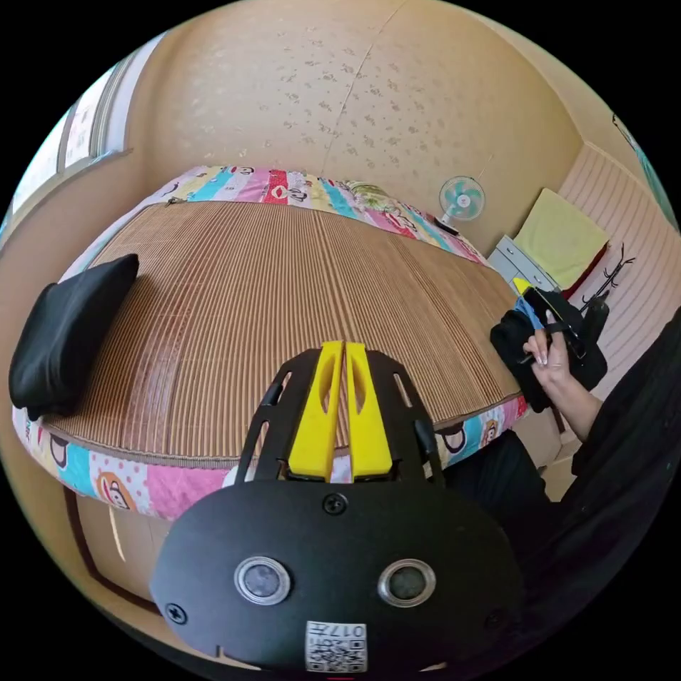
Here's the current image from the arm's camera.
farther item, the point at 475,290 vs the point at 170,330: the point at 475,290
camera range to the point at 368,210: 97 cm
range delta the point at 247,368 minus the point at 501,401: -11 cm
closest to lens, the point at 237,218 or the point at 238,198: the point at 237,218
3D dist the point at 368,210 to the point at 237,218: 75 cm
